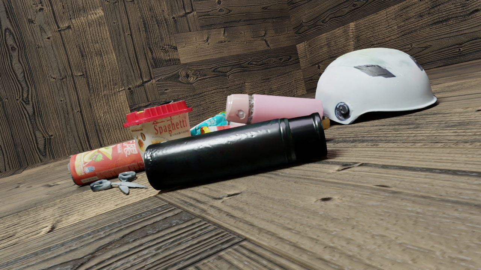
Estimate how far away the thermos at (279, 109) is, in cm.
73.1
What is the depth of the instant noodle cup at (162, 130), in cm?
65.8
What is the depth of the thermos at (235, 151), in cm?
48.7
